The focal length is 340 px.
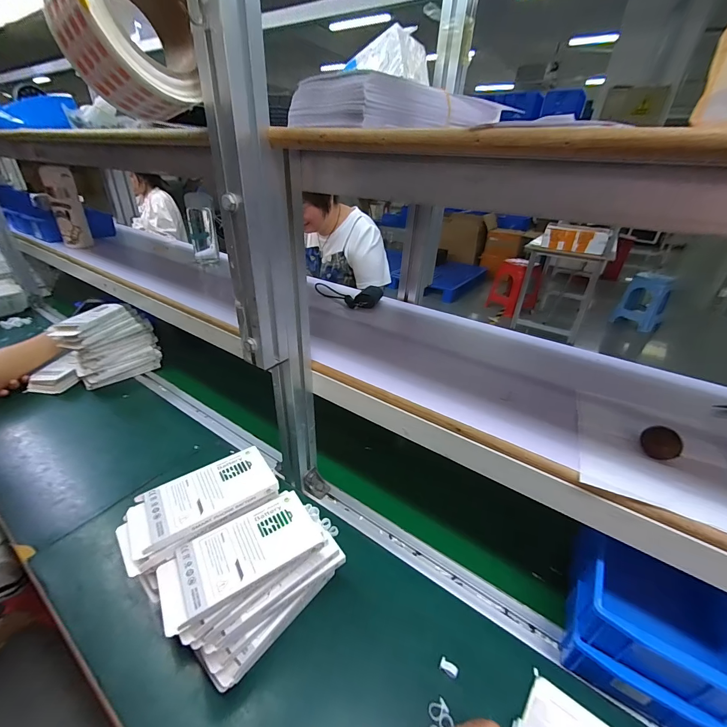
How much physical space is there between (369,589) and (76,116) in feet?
4.141

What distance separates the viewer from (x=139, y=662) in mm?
357

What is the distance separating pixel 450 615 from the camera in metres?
0.408

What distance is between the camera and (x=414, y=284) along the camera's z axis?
0.686 metres

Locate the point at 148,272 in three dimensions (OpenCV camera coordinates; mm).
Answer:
(-772, -326, 1229)

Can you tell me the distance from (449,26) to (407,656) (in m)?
0.842

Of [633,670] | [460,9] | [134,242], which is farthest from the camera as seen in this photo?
[134,242]

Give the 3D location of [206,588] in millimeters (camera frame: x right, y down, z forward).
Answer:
(-146, 209, 317)

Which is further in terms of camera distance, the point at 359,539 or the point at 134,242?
the point at 134,242

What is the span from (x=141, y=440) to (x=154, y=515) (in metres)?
0.331

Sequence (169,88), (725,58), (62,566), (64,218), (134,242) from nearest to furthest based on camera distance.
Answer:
(725,58), (169,88), (62,566), (64,218), (134,242)

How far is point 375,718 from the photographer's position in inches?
13.26

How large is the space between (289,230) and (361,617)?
0.458m

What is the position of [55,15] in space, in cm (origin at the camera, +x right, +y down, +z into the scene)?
(-23.1, -26.2, 25.7)

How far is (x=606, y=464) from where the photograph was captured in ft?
1.099

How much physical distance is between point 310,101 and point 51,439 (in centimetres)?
72.0

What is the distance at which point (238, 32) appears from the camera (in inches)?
10.43

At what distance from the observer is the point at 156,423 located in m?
0.670

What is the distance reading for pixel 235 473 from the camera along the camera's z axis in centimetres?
41.7

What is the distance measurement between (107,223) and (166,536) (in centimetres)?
106.7

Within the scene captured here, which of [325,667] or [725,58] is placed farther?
[325,667]

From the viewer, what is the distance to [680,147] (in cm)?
17.7

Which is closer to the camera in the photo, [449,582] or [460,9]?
[449,582]
